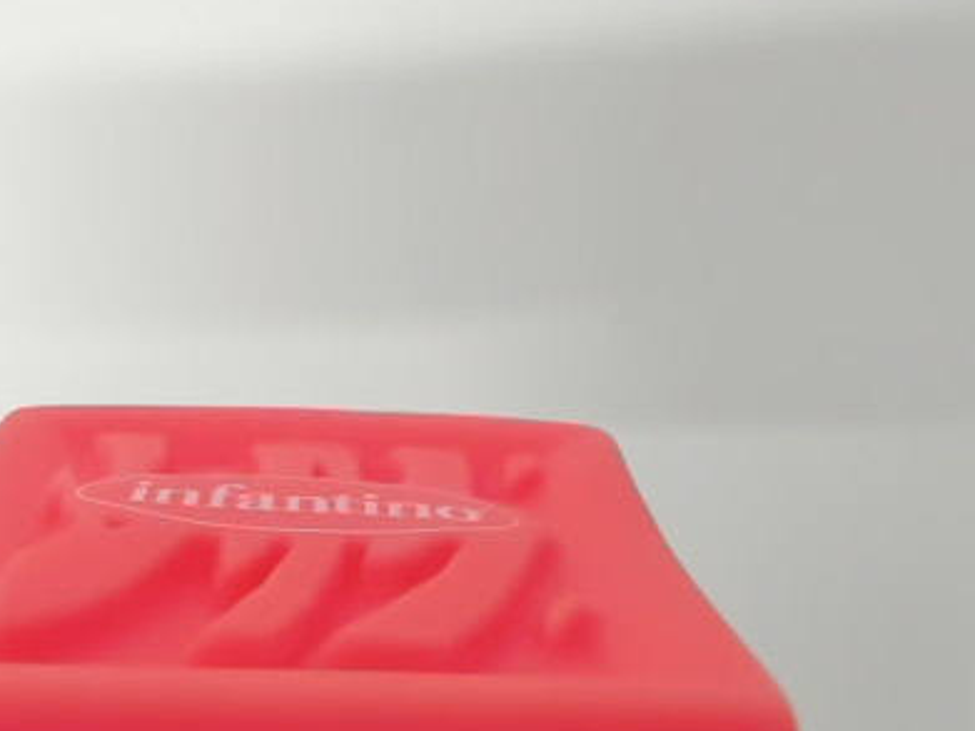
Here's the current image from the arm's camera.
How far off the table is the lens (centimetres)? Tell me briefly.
The camera is 23 centimeters above the table.
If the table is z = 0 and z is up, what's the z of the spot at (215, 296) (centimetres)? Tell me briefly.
Relative to the table, the height of the spot at (215, 296) is 0 centimeters.
